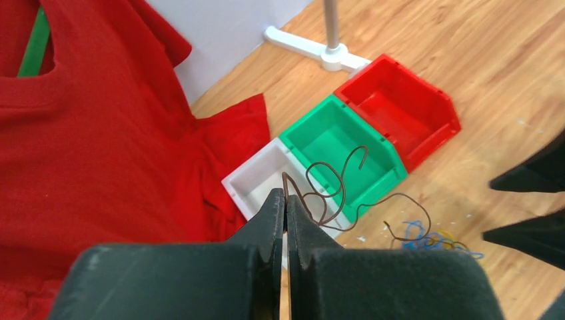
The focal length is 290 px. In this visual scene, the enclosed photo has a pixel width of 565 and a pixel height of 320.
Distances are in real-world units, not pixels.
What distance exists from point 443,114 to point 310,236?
461 mm

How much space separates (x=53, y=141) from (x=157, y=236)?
0.138 m

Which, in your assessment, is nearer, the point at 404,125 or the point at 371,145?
the point at 371,145

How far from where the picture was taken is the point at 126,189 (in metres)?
0.303

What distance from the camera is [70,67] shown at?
27.1 cm

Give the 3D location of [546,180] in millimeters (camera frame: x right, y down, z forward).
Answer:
(266, 18, 292)

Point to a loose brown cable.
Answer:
(336, 189)

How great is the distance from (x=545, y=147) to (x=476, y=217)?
18.5cm

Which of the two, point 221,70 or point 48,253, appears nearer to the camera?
point 48,253

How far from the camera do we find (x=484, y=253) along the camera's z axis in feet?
1.361

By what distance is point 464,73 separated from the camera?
537 mm

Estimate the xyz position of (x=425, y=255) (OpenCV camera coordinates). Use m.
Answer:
(0.017, 0.011, 0.035)

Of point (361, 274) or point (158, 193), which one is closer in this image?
point (361, 274)

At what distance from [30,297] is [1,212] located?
0.182 feet

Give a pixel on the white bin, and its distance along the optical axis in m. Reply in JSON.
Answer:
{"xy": [256, 183], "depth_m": 0.533}

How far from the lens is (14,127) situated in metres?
0.202

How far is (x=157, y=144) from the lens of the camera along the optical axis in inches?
17.60

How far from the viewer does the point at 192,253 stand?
1.34 inches

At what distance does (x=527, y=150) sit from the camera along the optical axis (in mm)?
457
